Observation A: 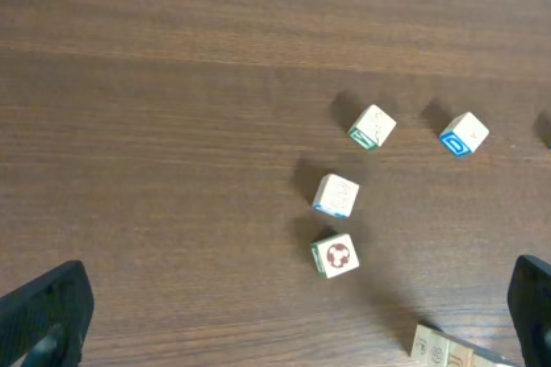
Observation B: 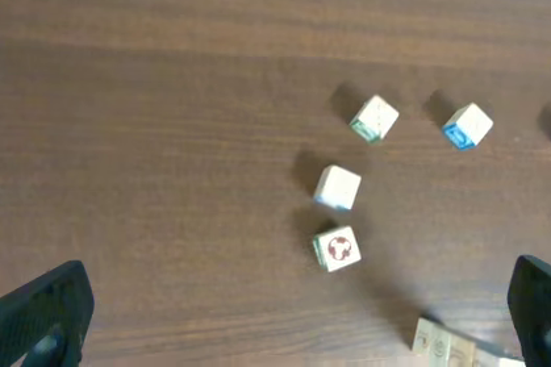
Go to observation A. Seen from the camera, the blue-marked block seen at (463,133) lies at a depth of 427 mm.
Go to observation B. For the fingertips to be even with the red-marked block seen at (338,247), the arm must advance 215 mm.
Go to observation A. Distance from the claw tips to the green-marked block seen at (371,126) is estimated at 322 mm.
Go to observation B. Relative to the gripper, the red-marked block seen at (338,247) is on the right.
